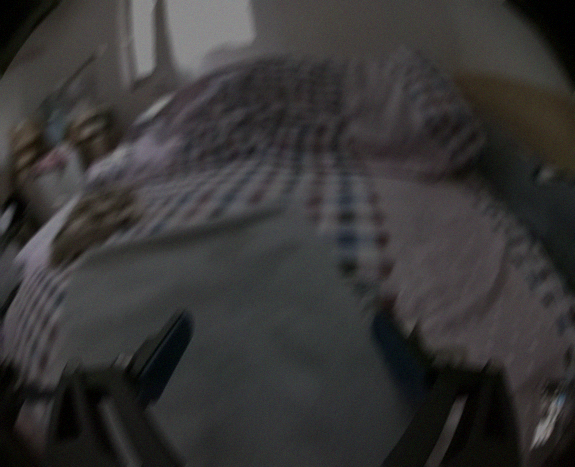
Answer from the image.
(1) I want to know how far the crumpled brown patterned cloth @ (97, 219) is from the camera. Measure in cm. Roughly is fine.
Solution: The camera is separated from the crumpled brown patterned cloth @ (97, 219) by 35 cm.
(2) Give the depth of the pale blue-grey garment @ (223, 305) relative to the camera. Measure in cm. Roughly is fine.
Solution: The camera sees the pale blue-grey garment @ (223, 305) at a depth of 15 cm.
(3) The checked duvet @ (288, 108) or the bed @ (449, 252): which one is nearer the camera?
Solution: Out of the checked duvet @ (288, 108) and the bed @ (449, 252), closest to the camera is the bed.
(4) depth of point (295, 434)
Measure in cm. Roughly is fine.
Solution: In camera coordinates, point (295, 434) has a depth of 8 cm.
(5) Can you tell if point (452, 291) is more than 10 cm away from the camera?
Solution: Yes
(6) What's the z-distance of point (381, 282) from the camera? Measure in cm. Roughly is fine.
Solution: The estimated depth of point (381, 282) from the camera is 21 cm.
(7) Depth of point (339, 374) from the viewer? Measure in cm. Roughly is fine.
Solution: The picture puts point (339, 374) at a depth of 10 cm.
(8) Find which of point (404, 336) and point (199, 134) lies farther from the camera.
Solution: In terms of distance to the camera, between point (404, 336) and point (199, 134) the larger belongs to point (199, 134).
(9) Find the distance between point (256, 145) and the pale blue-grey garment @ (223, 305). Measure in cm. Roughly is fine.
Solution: distance from point (256, 145) to the pale blue-grey garment @ (223, 305) is roughly 53 cm
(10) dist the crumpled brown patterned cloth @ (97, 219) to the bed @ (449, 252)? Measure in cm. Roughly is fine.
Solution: The segment joining the crumpled brown patterned cloth @ (97, 219) and the bed @ (449, 252) has a length of 64 cm.
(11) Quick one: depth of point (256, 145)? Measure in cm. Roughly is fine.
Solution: The estimated depth of point (256, 145) from the camera is 56 cm.
